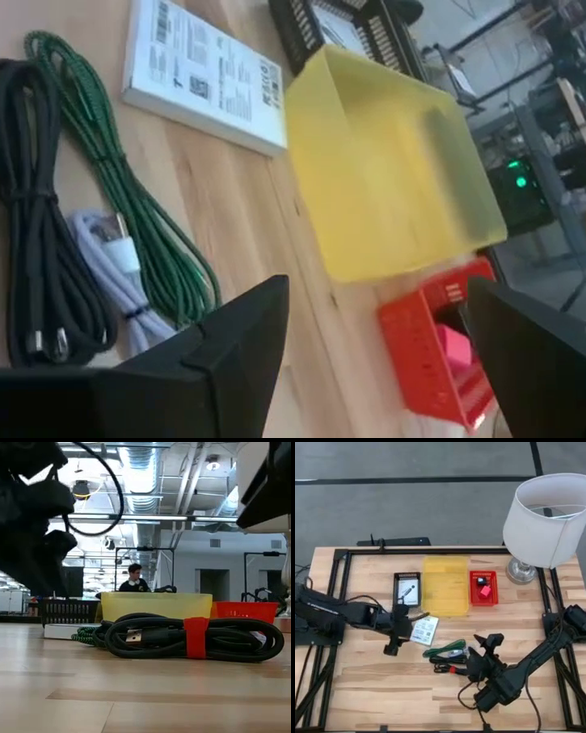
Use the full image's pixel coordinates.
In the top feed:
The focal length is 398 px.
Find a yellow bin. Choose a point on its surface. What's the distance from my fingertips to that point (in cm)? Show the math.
Where the fingertips would meet: at (381, 288), depth ≈ 10.9 cm
Yellow bin: at (390, 183), depth ≈ 43.7 cm
Forward = object depth − fingertip depth = 43.7 − 10.9 = 32.8 cm
Right of the fingertips ≈ 4.2 cm
Down from the fingertips ≈ -6.0 cm
Distance = √(forward² + right² + down²) = √(32.8² + 4.2² + (-6.0)²) = 33.6 cm
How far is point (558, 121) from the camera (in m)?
2.66
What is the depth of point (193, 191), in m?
0.25
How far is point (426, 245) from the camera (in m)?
0.45
